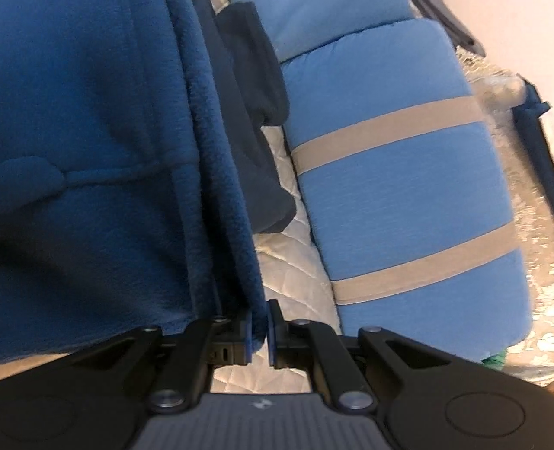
From the camera, how far is the surface at x=344, y=100, in mm? 464 millimetres
does the surface at x=400, y=23 sit closer to the lens than the surface at x=158, y=21 does
Answer yes or no. No
the depth at the surface at x=324, y=333, in mm? 91 millimetres
Taking the surface at x=369, y=368 as the closer one, how much farther is the surface at x=433, y=294, in mm? 360 millimetres
Distance between the surface at x=324, y=333 and the surface at x=158, y=21 please
In mm, please. 113 millimetres
